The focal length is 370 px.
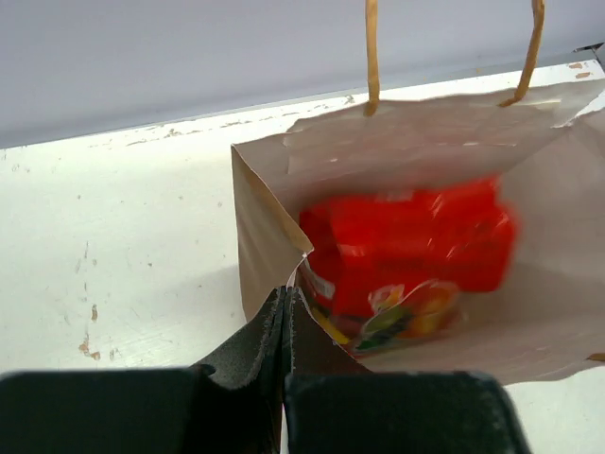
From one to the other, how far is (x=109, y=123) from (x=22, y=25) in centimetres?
13.5

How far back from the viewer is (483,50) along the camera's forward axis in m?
0.533

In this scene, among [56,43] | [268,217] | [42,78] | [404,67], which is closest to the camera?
[268,217]

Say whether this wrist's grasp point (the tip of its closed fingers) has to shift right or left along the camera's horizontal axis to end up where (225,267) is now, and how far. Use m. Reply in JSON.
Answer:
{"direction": "left", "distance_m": 0.081}

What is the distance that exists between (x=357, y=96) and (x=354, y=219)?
1.040 feet

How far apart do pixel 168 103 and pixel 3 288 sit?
25.7 centimetres

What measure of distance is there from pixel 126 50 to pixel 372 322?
33.5 cm

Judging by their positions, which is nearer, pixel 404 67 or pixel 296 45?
pixel 296 45

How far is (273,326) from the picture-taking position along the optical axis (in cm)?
10.2

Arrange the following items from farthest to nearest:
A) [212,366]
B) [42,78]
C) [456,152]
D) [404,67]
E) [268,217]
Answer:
1. [404,67]
2. [42,78]
3. [456,152]
4. [268,217]
5. [212,366]

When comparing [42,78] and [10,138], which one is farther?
[10,138]

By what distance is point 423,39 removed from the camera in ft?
1.539

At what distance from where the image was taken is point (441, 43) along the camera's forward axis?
0.489m

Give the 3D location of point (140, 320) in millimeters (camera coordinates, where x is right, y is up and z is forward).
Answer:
(-168, -90, 365)

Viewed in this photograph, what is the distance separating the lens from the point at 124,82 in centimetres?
38.4

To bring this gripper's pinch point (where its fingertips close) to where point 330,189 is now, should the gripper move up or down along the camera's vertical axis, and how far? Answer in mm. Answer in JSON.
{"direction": "up", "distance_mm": 50}

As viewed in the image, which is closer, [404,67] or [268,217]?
[268,217]

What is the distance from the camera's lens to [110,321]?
0.361 meters

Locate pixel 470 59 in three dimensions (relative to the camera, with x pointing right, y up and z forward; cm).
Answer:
(24.0, 25.4, 54.3)

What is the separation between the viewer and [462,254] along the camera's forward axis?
24.7 cm

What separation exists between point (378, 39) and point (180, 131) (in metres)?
0.264

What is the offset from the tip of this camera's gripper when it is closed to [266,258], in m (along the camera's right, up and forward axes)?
(-0.011, 0.011, 0.021)

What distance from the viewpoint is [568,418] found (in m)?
0.405

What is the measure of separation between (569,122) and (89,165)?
17.42 inches

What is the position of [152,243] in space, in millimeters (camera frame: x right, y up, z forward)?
(-166, -14, 391)

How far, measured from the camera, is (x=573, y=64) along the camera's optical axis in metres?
0.590

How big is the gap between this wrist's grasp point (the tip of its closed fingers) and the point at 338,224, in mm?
94
